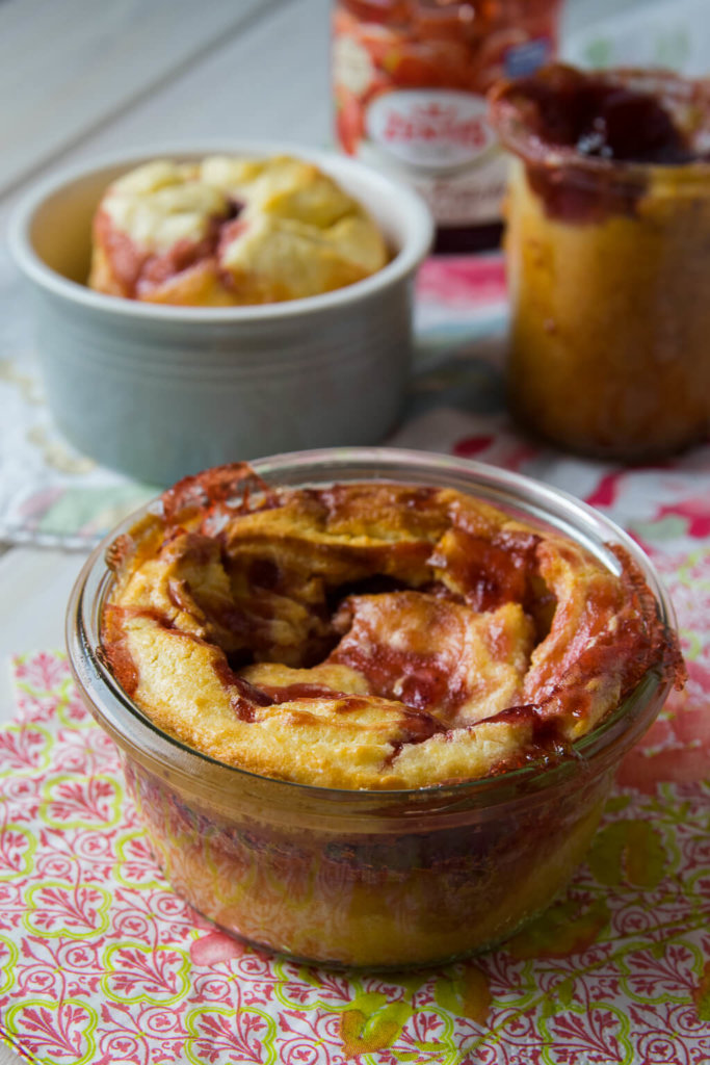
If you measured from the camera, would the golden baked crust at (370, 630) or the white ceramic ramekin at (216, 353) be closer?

the golden baked crust

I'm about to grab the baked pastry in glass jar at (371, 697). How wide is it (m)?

That'd be about 0.102 metres.

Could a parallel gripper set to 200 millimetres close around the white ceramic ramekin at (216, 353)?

yes

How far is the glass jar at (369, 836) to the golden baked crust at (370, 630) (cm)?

About 5.1 centimetres.

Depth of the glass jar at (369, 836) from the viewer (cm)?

Somewhere near 29.1 centimetres.

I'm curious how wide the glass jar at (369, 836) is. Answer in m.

It's about 0.091 metres across.

